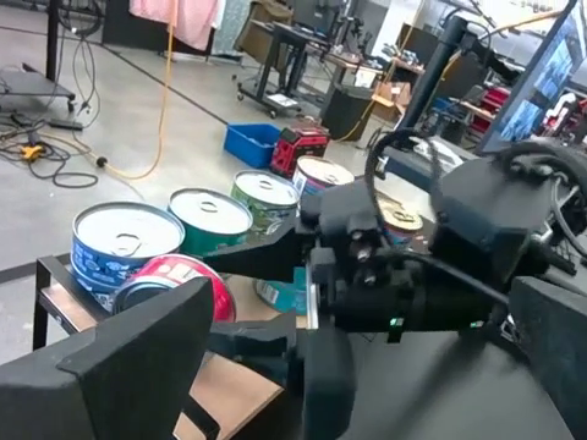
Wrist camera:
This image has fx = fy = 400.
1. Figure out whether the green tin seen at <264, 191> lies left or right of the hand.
left
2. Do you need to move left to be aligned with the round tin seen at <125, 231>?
yes
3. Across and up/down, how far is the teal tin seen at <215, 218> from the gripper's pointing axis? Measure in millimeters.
left 123 mm / down 73 mm
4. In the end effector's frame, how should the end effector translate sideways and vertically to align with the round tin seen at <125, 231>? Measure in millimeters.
left 178 mm / down 61 mm
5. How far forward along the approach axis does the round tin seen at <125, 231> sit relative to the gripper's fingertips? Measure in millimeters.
206 mm
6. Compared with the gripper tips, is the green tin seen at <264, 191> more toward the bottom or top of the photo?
top
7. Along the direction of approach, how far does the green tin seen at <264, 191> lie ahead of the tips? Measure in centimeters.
37 cm
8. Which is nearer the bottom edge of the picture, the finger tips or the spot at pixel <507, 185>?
the finger tips
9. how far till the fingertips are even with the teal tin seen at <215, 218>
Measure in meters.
0.27 m
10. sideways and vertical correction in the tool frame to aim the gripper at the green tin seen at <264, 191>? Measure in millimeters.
left 90 mm / down 72 mm
